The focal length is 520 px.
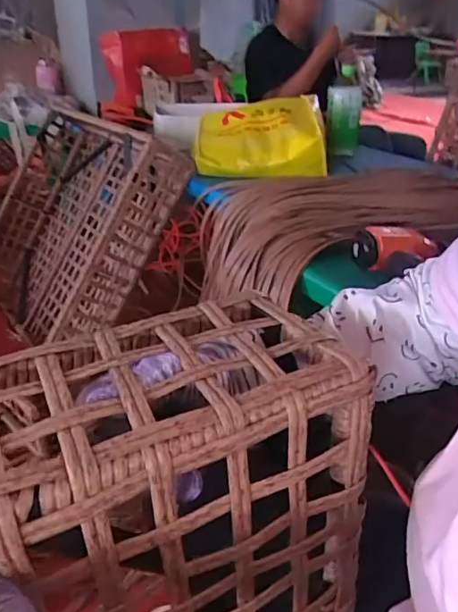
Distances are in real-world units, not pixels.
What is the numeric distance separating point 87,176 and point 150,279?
1.382 ft

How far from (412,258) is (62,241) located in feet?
3.698

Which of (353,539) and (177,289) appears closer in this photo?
(353,539)

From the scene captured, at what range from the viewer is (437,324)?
1.176ft

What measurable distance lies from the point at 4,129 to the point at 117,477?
1.947m

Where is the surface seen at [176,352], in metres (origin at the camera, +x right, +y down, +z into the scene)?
(-0.031, 0.028, 0.308)

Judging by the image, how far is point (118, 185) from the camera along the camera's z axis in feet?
4.610

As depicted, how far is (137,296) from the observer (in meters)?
1.664

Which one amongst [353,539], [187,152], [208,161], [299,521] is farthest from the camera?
[187,152]

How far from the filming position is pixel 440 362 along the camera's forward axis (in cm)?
38.3

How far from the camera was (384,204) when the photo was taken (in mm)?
942

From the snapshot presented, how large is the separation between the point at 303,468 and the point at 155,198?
92.1 cm

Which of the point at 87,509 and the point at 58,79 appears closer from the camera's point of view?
the point at 87,509

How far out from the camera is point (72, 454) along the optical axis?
234mm

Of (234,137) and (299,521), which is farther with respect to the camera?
(234,137)

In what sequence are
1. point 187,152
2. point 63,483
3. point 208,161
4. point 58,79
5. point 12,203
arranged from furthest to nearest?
point 58,79
point 12,203
point 187,152
point 208,161
point 63,483

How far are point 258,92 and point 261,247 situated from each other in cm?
196.8

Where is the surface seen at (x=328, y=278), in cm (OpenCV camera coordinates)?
(14.2, -4.0, 74.0)

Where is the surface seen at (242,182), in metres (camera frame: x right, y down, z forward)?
(0.028, -0.259, 1.084)

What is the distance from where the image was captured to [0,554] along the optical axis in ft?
0.697

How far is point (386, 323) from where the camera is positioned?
36.7 cm

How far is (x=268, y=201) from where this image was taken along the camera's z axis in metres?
0.967

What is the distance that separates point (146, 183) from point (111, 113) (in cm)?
69.9
